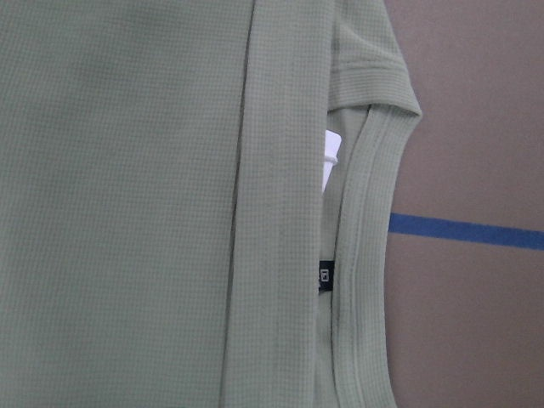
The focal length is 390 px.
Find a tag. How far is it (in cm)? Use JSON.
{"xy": [325, 265], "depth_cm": 19.4}
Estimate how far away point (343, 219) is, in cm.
19.8
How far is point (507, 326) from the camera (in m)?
0.201
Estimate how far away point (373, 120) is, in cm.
20.5
